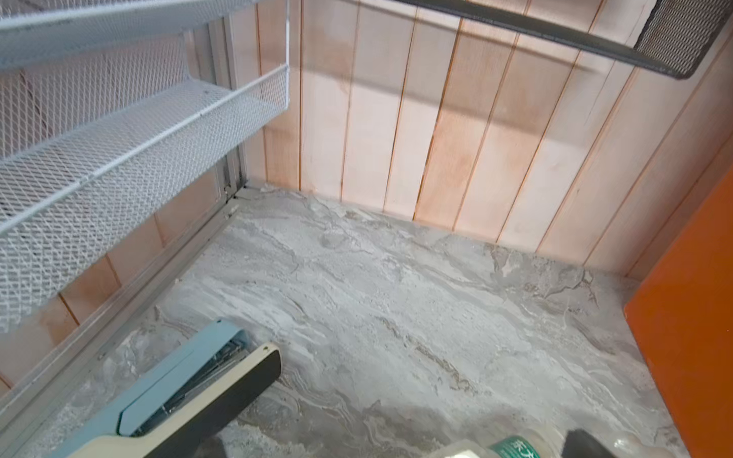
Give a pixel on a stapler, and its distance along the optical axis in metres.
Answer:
(155, 418), 0.238 metres

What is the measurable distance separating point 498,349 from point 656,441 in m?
0.162

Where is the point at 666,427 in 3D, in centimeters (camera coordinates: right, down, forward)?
(29.7, 18.3, 29.8)

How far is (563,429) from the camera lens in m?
0.288

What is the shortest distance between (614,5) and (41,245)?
511 millimetres

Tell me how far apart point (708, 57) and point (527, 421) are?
0.418m

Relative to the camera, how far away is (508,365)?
0.334 meters

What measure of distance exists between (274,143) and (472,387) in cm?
42.0

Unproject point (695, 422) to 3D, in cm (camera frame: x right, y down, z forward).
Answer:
(31.0, 17.0, 28.2)

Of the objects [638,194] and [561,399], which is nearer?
[561,399]

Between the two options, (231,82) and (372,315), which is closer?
(372,315)

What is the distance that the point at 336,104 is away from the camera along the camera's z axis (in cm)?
48.5

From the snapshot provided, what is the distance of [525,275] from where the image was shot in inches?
17.48

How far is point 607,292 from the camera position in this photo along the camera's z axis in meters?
0.438

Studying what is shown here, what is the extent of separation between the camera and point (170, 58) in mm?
389

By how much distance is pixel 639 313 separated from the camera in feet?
1.256

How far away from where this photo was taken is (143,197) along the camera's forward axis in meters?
0.230

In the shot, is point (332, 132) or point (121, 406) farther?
point (332, 132)
